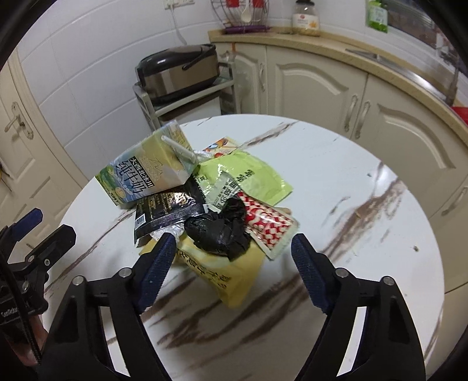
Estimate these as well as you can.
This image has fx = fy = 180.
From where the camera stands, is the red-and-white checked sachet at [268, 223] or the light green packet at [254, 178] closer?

The red-and-white checked sachet is closer.

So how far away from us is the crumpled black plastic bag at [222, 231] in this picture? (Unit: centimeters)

Approximately 13.3 cm.

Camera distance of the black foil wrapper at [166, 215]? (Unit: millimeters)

153 mm from the camera.

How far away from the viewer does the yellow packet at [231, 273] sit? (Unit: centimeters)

About 13.4 cm from the camera.

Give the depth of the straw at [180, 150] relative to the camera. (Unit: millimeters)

143 mm, roughly.

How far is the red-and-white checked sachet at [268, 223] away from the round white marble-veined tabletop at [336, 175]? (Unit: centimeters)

~11.8 cm

